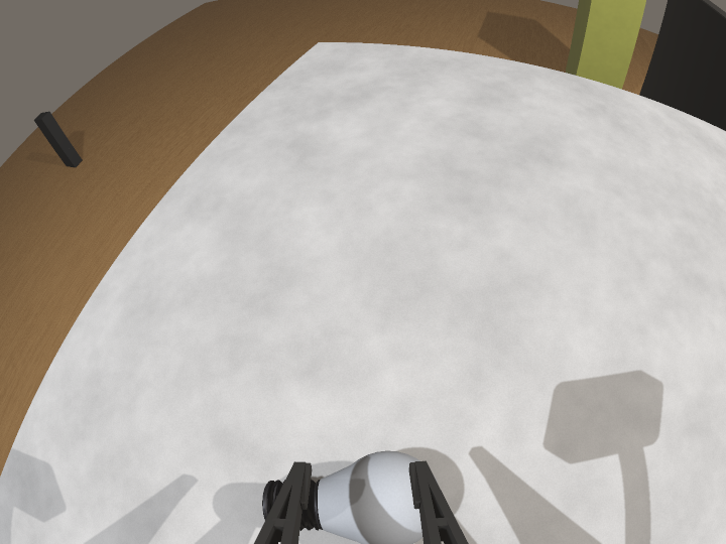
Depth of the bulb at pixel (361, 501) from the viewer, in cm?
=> 13.1
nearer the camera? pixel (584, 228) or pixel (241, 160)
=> pixel (584, 228)
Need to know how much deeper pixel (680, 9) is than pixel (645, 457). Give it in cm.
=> 54.5
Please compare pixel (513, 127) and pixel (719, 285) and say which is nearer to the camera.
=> pixel (719, 285)
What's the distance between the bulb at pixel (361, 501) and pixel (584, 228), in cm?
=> 24.2
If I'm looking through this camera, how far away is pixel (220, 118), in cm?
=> 197.4
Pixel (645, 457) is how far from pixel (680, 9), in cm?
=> 144.8
